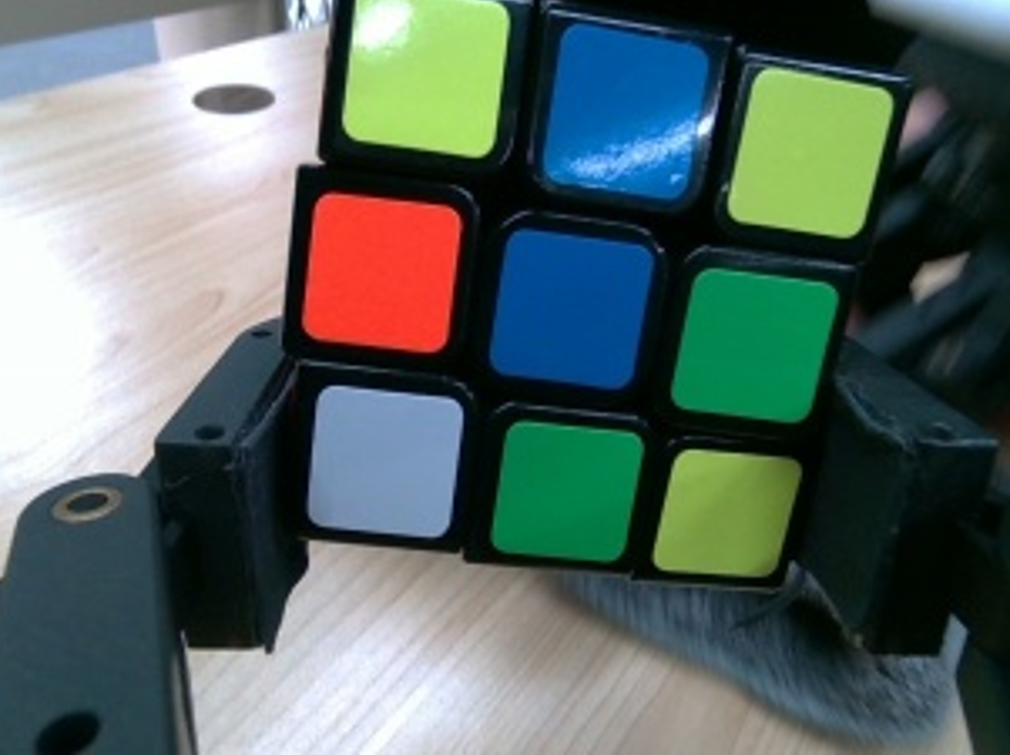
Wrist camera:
The estimated width of the multicoloured plastic puzzle cube is 0.062 meters.
The multicoloured plastic puzzle cube sits 0.080 meters from the camera.
